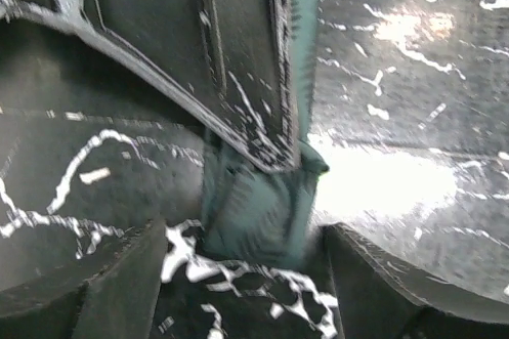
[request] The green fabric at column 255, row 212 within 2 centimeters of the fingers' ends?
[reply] Yes.
